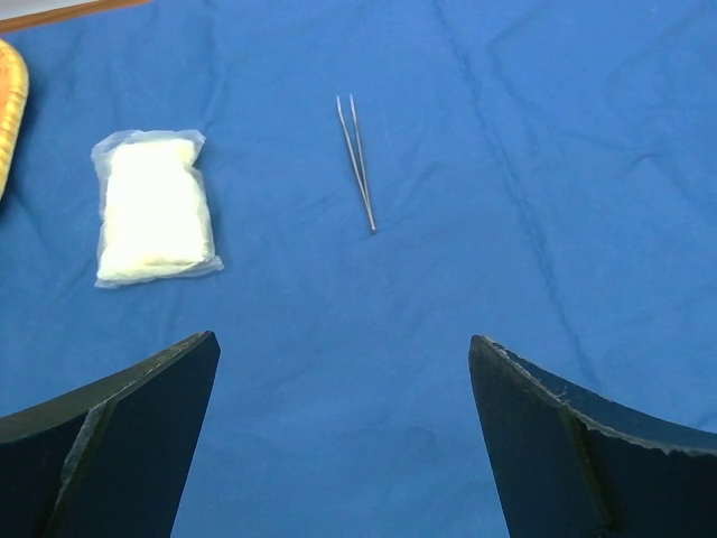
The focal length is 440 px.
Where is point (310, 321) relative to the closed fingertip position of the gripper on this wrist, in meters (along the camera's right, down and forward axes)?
(-0.031, 0.011, 0.168)

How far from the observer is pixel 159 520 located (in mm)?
107

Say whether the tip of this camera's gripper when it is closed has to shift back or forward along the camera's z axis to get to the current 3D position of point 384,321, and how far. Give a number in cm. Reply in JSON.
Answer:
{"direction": "forward", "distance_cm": 16.6}

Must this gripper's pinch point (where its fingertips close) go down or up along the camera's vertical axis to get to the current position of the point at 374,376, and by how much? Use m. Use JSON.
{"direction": "down", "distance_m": 0.048}

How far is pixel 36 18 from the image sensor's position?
0.39 meters

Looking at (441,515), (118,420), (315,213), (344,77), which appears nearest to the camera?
(118,420)

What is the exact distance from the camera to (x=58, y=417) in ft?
0.26

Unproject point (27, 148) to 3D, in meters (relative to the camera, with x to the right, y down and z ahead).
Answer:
(-0.279, -0.102, 0.356)

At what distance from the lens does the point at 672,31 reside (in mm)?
371

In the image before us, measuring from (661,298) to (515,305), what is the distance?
0.349ft

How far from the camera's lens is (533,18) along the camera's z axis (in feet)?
1.24

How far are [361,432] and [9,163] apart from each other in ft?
1.12

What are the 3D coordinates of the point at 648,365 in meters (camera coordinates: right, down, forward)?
(0.197, 0.065, 0.302)

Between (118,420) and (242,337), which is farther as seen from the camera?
(242,337)

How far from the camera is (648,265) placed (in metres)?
0.32

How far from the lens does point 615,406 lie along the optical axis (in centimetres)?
8.7

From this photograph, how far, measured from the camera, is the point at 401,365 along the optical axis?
0.31 metres

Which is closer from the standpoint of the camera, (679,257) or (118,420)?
(118,420)

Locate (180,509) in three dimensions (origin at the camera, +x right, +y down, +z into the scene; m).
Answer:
(-0.122, 0.156, 0.285)

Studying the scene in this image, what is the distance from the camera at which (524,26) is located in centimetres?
37.7

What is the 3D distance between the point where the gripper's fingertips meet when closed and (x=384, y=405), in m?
0.17

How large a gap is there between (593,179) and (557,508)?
1.032 ft

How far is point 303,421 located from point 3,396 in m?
0.21

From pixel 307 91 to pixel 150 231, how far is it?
170mm

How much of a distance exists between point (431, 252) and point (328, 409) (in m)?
0.14

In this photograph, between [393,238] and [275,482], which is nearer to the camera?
[275,482]

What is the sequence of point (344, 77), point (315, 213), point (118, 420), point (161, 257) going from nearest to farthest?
point (118, 420), point (161, 257), point (315, 213), point (344, 77)
